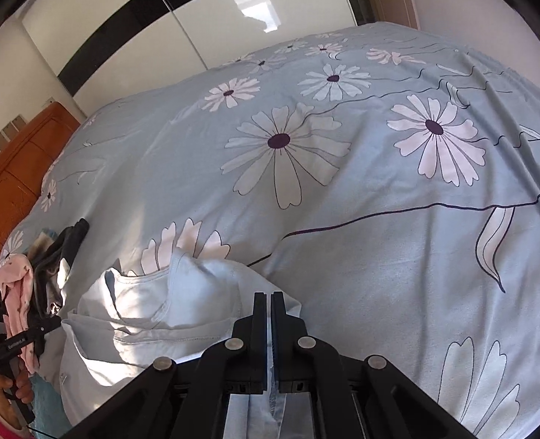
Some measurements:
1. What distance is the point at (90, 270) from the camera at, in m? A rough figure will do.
Looks like 0.33 meters.
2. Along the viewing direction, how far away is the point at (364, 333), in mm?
It's 127 millimeters away.
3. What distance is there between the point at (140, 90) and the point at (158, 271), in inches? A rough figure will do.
65 inches or so.
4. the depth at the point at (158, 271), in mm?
Looks like 242 millimeters.
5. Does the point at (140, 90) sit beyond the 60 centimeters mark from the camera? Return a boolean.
true
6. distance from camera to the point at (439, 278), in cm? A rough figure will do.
Somewhere near 12 centimeters.
